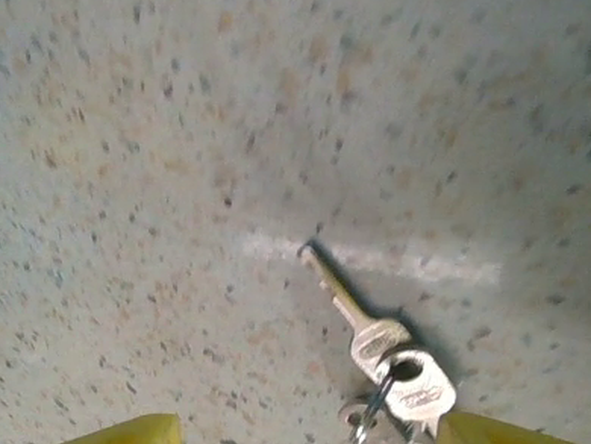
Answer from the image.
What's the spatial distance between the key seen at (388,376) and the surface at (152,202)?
approx. 6.7 cm
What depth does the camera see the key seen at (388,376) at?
approx. 11.8 cm
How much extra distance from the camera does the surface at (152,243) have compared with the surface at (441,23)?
approx. 5.0 cm
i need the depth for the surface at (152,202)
approx. 14.1 cm
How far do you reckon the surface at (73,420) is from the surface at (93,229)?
approx. 7.9 cm
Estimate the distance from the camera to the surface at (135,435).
approx. 8.2 cm
